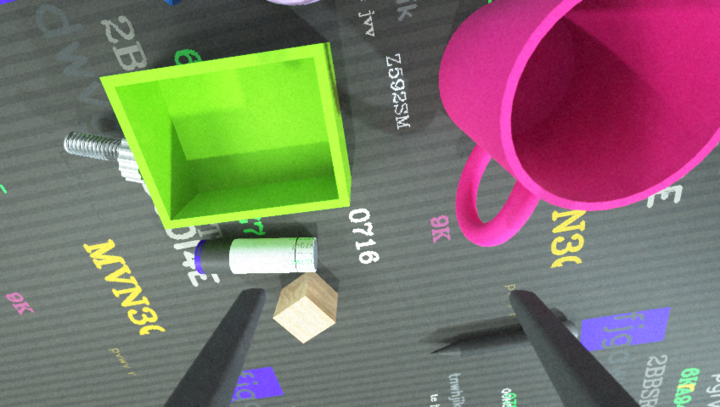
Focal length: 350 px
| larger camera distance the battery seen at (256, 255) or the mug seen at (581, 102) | battery |
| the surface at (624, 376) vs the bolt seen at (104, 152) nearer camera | bolt seen at (104, 152) |
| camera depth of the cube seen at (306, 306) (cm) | 21.2 |
